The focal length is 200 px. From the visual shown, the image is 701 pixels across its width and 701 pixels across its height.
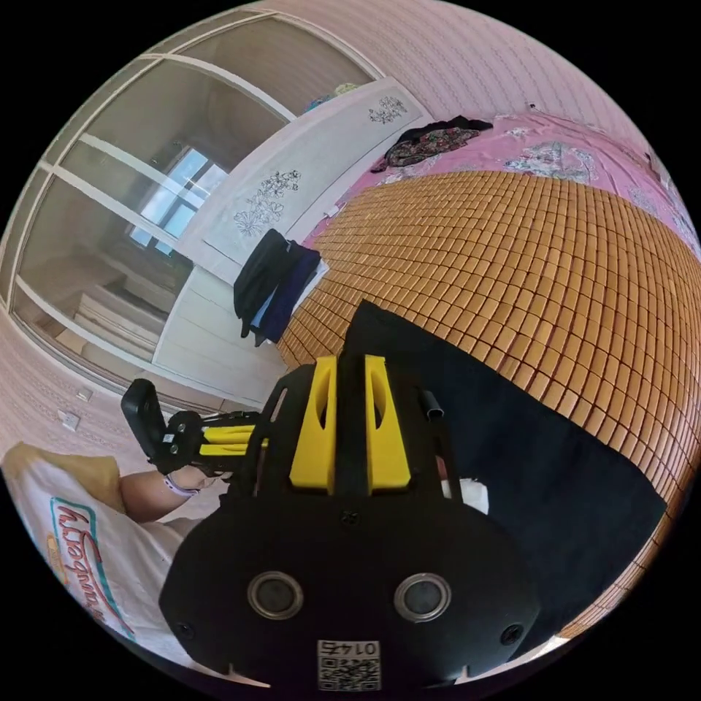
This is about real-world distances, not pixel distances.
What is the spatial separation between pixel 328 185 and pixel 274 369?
1214mm

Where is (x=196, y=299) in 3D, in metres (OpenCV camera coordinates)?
(-0.840, -0.306, 0.893)

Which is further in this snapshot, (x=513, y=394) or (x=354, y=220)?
(x=354, y=220)

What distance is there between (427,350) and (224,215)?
1.092 metres

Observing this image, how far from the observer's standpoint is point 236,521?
40 mm

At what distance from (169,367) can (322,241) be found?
1.123m

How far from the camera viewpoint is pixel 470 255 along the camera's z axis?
1.101 feet

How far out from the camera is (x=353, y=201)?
785 millimetres

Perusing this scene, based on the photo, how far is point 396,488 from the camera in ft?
0.187

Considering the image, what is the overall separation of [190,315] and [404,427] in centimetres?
126.2

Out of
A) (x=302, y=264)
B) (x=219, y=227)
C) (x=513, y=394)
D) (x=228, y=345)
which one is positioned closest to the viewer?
(x=513, y=394)

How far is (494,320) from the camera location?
0.267m

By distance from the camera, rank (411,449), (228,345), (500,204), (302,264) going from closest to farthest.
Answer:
(411,449), (500,204), (302,264), (228,345)

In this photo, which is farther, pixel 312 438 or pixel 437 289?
pixel 437 289

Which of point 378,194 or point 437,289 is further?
point 378,194

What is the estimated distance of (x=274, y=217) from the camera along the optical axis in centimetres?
85.1

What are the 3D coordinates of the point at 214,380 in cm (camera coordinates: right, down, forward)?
(-90.2, 15.4, 115.5)

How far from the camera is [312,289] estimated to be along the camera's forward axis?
0.657 m

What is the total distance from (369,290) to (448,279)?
0.186 metres

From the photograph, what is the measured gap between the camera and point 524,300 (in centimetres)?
24.5

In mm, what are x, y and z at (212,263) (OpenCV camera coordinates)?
(-689, -455, 812)

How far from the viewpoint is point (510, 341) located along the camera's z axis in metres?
0.241

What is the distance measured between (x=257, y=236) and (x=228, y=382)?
3.028 ft
